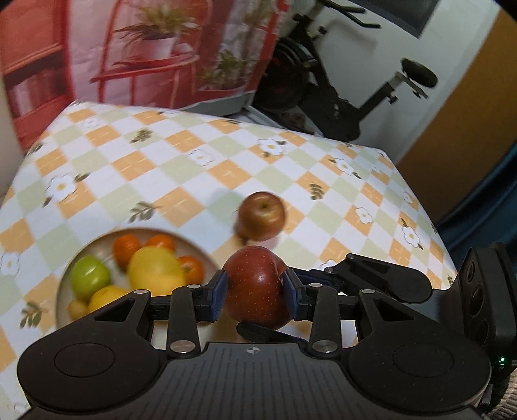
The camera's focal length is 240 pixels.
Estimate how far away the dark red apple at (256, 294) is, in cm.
17.3
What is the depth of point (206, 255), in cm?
26.5
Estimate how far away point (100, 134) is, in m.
0.36
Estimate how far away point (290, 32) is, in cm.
106.7
